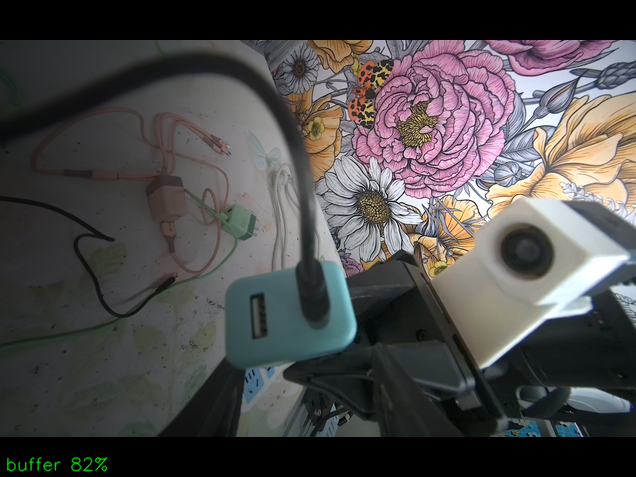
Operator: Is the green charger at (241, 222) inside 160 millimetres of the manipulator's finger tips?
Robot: no
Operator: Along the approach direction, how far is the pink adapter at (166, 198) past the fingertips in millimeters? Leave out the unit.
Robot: 188
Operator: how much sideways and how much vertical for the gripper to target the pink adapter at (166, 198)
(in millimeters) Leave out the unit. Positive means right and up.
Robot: (-163, +3)
